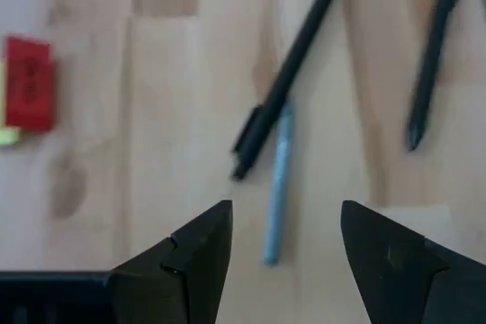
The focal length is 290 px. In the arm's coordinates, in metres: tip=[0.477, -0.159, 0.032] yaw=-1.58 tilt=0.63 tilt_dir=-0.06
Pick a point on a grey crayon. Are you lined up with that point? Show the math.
Grey crayon: at (277, 184)
Where the gripper would land if lowered vertically: (283, 224)
Error right in the image ≈ -0.003 m
Error up in the image ≈ 0.020 m
Image right, in the arm's axes = (cos(yaw), sin(yaw)) = (cos(-1.58), sin(-1.58)) = (-0.009, -1.000)
Image up, in the arm's axes = (-sin(yaw), cos(yaw)) = (1.000, -0.009)
Move = error right * image right + error up * image up = -0.003 * (-0.009, -1.000) + 0.020 * (1.000, -0.009) = (0.020, 0.003) m
New position = tip + move = (0.477, -0.159) + (0.020, 0.003) = (0.497, -0.156) m
Distance to move = sqrt(0.020^2 + 0.003^2) = 0.02022 m
Lined up (within 0.02 m)? 0.02022 >= 0.02, so no
